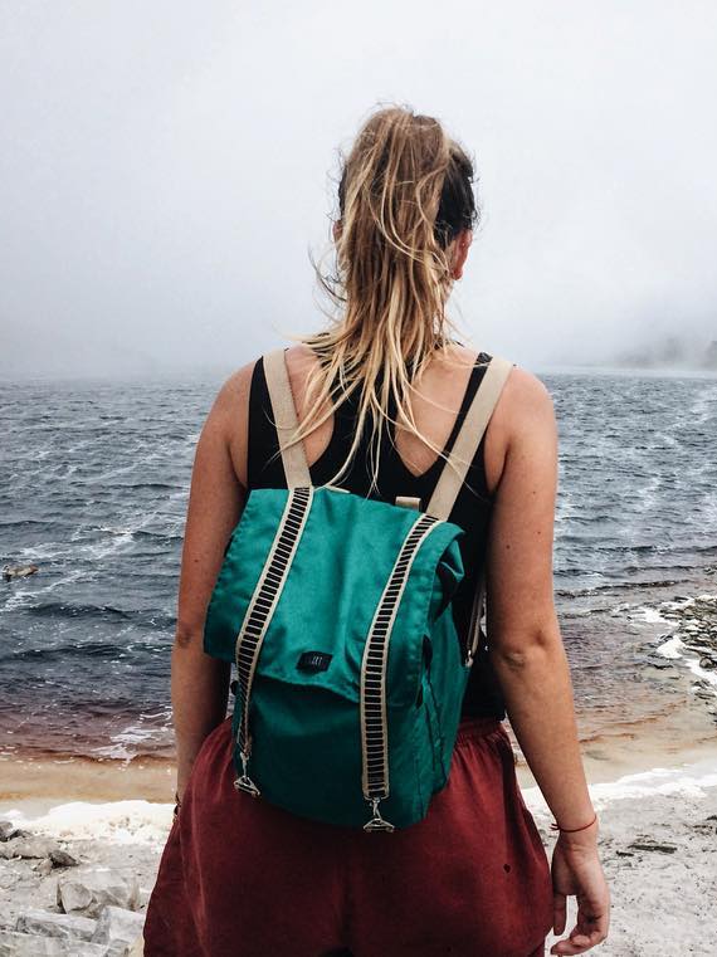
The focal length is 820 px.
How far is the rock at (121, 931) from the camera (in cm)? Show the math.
Endpoints: (92, 939), (142, 939)
Physical size: about 26.8 cm
Size in pixels = 142 - 92 = 50 px
Depth = focal length * physical size / size in pixels = 820 * 26.8 / 50 = 439.5 cm
